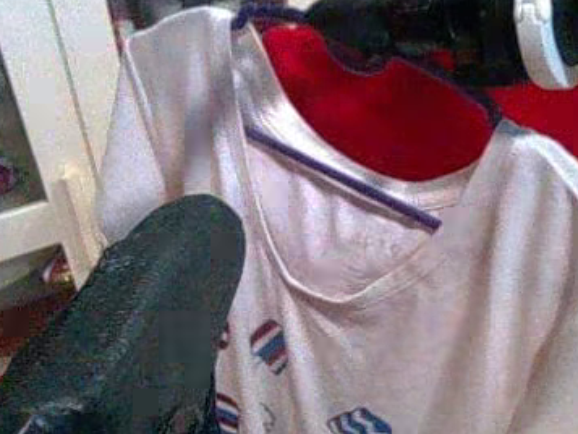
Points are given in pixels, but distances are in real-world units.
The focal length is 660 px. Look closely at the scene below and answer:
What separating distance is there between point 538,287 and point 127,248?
24.3cm

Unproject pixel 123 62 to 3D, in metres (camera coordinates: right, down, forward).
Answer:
(-0.096, -0.091, 0.397)

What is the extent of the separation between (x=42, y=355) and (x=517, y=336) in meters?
0.270

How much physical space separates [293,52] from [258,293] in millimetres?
143

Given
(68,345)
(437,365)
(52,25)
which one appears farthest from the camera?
(52,25)

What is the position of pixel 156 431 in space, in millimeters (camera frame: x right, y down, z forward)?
(-14, 23, 73)

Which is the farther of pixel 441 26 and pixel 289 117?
pixel 289 117

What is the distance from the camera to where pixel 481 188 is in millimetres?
290

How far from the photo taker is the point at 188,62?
1.212ft

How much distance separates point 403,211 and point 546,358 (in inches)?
3.92

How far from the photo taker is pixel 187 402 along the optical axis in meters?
0.081

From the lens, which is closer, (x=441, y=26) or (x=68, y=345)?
(x=68, y=345)

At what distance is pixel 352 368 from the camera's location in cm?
38.0

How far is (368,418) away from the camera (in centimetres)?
38.7

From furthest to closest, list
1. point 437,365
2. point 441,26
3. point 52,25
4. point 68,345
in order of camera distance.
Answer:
point 52,25 > point 437,365 > point 441,26 > point 68,345

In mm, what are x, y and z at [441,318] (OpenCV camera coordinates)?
(77, 51, 332)

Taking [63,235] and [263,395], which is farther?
[63,235]

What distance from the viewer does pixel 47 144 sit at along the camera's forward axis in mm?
842

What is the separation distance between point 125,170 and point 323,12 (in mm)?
181

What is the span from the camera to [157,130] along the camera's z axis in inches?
15.54

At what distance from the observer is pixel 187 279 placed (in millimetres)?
82

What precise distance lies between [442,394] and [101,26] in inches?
25.16

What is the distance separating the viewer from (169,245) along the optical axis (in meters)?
0.084
